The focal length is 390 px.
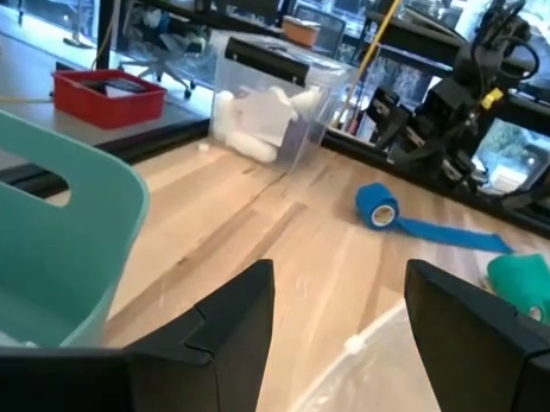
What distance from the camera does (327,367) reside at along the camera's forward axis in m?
0.284

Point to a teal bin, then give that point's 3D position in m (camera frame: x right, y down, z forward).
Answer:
[19,220], at (-0.155, 0.009, 0.240)

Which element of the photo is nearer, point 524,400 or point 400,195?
point 524,400

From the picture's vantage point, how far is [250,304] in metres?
0.076

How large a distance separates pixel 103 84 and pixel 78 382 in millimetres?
3171

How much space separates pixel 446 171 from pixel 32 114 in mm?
2679

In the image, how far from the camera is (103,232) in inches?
8.46

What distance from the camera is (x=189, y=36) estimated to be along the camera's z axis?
3.924 meters

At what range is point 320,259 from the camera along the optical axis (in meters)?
0.411

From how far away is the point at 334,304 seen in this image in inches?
13.83

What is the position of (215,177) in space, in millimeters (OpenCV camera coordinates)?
(-77, -37, 511)

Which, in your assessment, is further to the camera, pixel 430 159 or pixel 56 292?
pixel 430 159

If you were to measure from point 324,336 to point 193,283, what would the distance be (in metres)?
0.119

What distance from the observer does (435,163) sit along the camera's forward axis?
0.551 metres

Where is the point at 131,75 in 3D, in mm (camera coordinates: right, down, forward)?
(-1163, -1062, 3189)

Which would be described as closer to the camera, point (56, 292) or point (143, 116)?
point (56, 292)

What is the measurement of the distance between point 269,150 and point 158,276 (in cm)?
31.4

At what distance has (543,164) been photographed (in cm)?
149.9
